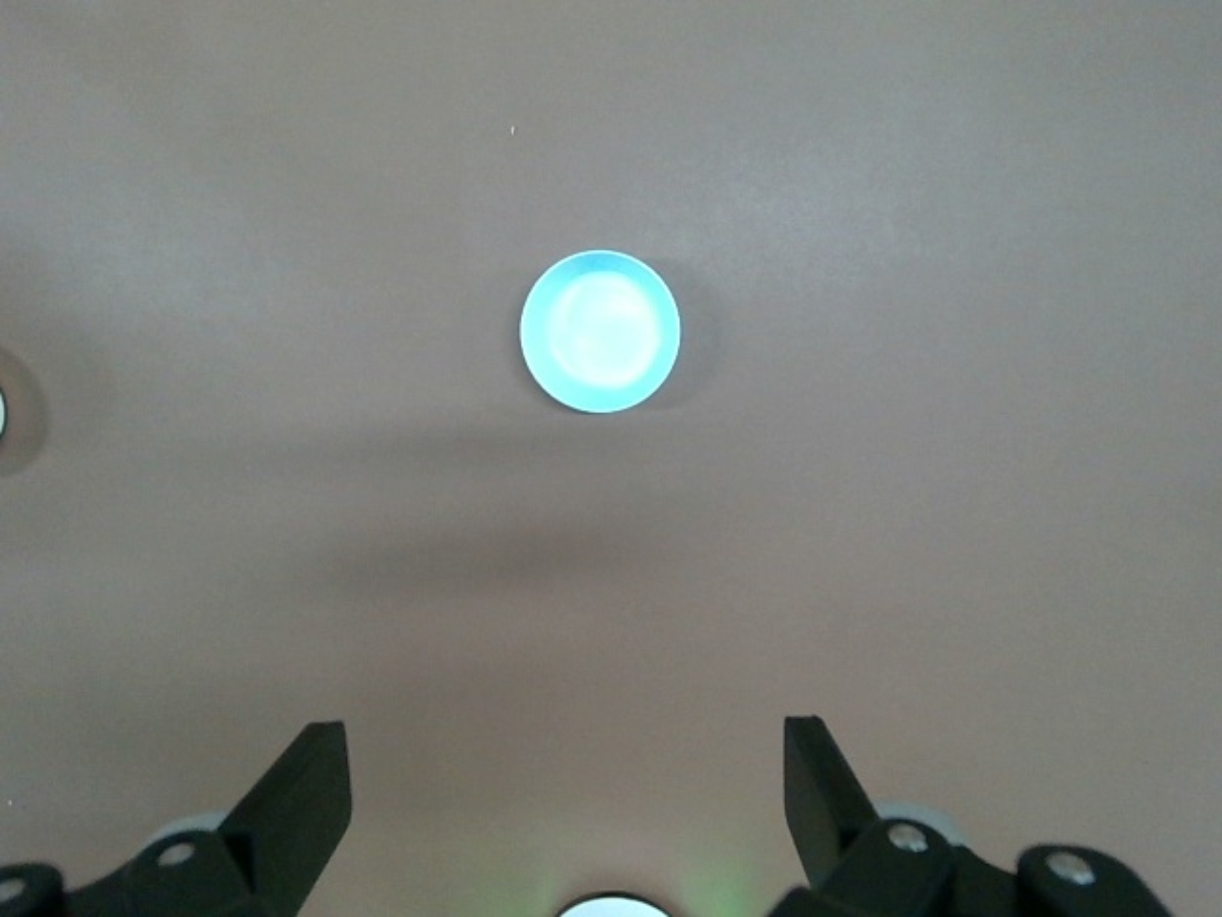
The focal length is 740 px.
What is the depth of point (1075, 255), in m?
0.557
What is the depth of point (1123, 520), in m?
0.592
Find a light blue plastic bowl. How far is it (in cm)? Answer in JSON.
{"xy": [600, 316], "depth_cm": 58.3}
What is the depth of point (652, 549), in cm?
62.4
